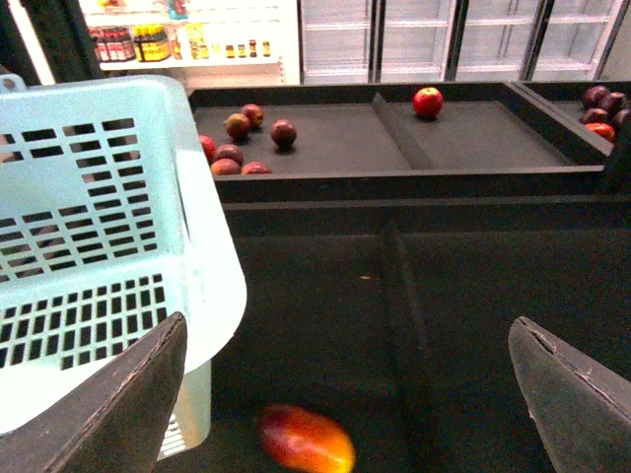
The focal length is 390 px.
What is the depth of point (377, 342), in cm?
57.8
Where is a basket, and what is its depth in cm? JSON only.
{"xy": [119, 247], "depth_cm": 40.8}
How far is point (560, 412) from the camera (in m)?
0.081
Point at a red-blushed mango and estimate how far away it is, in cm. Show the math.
Pixel: (307, 439)
Edges: (258, 426), (355, 456)
Apparent size = sqrt((355 - 258)**2 + (456 - 426)**2) = 102 px
Real size ~ 11.2 cm
Distance = focal length * real size / apparent size = 390 * 11.2 / 102 = 42.8 cm
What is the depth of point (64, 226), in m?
0.367
